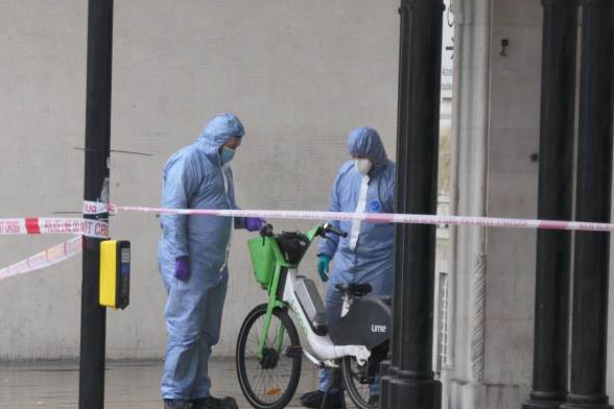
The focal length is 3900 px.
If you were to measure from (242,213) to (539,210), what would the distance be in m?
3.15

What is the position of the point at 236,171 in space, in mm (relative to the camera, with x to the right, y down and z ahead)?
(-632, -295, 34970)

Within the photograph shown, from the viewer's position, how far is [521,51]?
21833mm

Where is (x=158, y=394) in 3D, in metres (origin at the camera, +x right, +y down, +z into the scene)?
(-1.14, 1.46, 29.90)

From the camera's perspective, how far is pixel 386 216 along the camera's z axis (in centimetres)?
2030

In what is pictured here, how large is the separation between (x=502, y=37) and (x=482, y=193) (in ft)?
2.89

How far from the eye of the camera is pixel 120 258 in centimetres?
1607

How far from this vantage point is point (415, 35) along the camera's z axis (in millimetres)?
21657

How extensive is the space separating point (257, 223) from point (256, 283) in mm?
8078

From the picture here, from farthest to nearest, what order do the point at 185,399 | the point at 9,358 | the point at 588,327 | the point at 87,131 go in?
the point at 9,358, the point at 185,399, the point at 588,327, the point at 87,131

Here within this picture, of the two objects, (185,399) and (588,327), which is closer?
(588,327)

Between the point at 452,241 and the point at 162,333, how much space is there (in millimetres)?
12488

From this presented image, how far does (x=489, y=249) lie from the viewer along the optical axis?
21.9 metres

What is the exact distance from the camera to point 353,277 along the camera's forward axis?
28.1 meters

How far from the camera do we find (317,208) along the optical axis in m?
35.4

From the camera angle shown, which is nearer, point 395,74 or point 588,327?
point 588,327

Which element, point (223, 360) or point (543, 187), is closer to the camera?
point (543, 187)

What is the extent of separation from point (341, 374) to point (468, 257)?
515cm

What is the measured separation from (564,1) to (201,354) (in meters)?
8.12

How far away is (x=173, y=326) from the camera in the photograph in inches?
1075

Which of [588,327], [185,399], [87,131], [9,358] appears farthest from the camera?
[9,358]

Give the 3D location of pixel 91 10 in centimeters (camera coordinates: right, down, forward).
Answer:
(-90, -81, 1635)

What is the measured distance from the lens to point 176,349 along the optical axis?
27.2 metres
